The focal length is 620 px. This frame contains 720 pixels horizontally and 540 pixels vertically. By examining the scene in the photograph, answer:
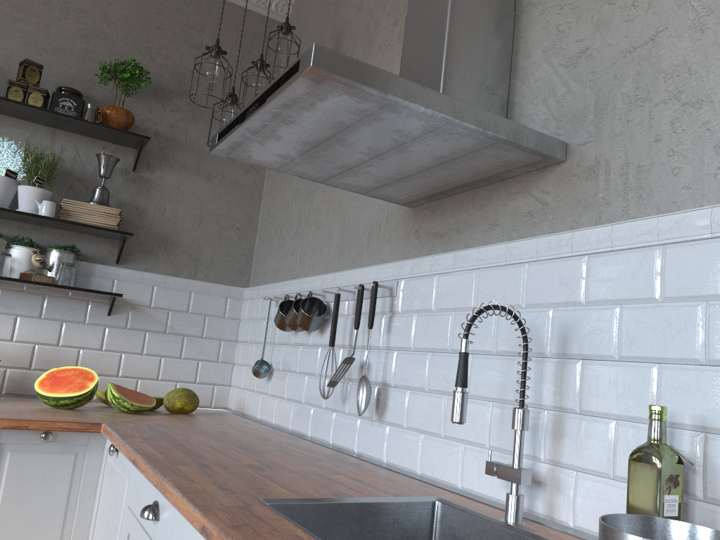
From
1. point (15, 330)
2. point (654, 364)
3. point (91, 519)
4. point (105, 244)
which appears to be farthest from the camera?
point (105, 244)

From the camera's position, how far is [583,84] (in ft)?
5.18

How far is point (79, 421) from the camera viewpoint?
7.26 ft

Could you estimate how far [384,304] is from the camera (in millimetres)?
2140

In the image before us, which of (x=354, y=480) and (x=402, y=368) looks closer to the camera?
(x=354, y=480)

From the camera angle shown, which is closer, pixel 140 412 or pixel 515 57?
pixel 515 57

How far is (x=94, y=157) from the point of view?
3143 millimetres

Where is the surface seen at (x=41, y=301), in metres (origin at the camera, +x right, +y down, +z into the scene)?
(-1.62, 0.15, 2.93)

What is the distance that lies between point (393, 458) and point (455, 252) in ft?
2.19

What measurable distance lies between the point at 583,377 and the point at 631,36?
810 mm

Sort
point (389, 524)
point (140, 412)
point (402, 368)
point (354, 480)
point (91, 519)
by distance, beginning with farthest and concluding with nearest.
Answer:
point (140, 412)
point (91, 519)
point (402, 368)
point (354, 480)
point (389, 524)

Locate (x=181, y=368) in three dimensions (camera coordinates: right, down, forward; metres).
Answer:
(-1.07, 0.51, 3.23)

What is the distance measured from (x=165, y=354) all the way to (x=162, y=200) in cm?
81

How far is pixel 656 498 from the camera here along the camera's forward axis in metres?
1.04

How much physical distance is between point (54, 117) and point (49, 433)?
5.00ft

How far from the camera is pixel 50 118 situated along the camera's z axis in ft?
9.59

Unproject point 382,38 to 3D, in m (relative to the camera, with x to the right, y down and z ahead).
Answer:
(-0.02, -0.97, 2.62)

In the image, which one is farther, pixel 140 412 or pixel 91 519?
pixel 140 412

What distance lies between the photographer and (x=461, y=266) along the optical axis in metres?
1.81

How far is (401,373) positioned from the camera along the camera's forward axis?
197 cm

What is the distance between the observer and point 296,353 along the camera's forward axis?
2.70 metres

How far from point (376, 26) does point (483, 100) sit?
115 cm

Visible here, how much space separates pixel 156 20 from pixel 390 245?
2.09 m
